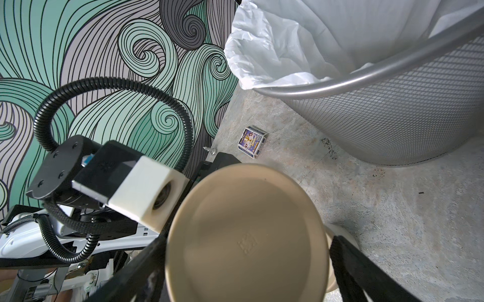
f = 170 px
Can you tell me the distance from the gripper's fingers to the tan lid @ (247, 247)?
0.3 in
